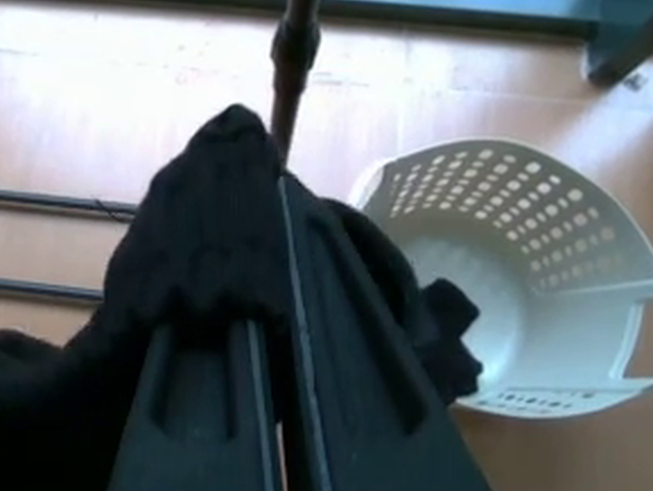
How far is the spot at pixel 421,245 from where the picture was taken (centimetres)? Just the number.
132.3
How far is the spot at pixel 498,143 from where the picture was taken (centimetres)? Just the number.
105.8
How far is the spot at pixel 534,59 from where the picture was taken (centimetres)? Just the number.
144.6
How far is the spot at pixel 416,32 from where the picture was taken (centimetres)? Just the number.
142.6
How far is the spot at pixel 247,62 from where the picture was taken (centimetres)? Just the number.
136.7
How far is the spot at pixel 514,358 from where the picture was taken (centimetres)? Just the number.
127.8
